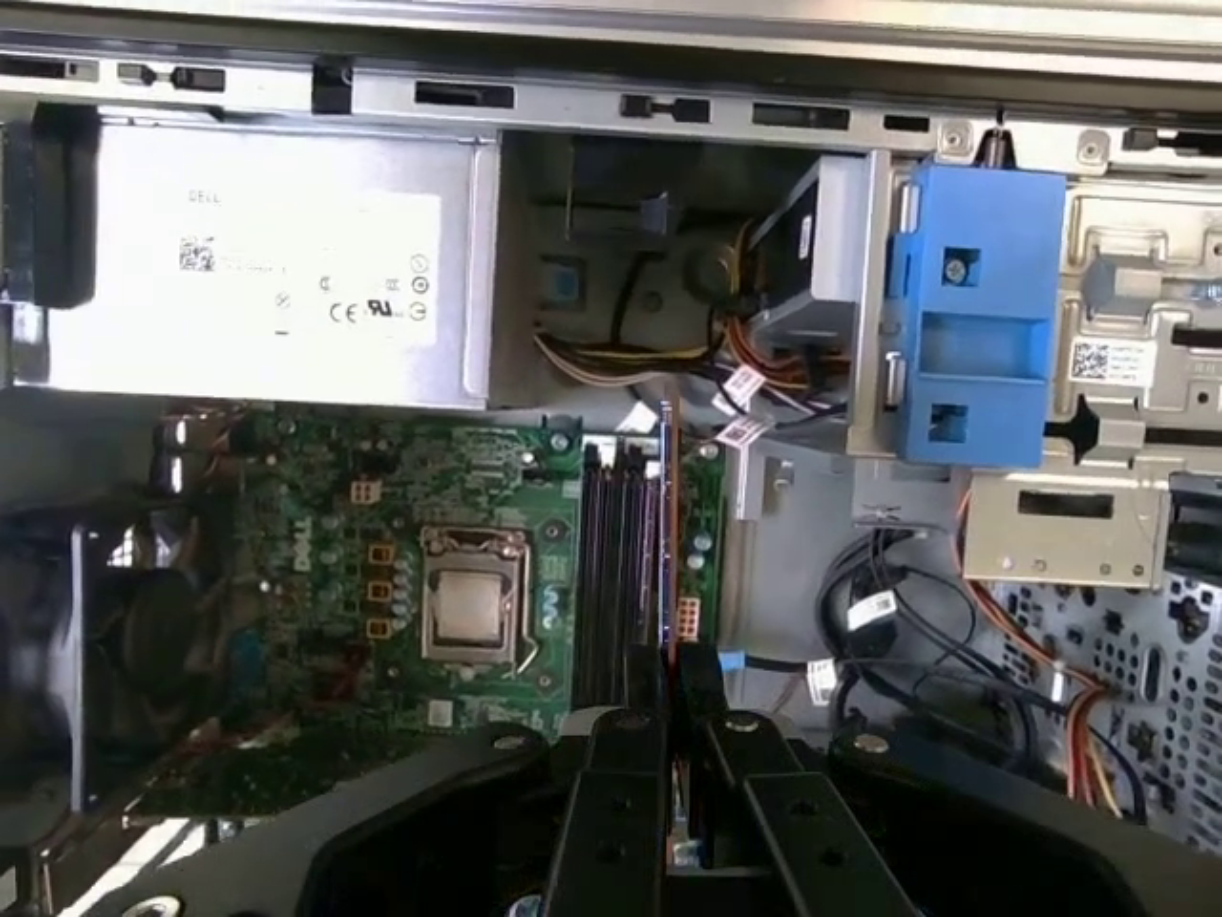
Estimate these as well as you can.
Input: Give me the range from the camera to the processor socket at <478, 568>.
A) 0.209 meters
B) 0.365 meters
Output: B) 0.365 meters
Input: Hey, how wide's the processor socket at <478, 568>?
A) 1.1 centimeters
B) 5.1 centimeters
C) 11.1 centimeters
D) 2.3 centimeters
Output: B) 5.1 centimeters
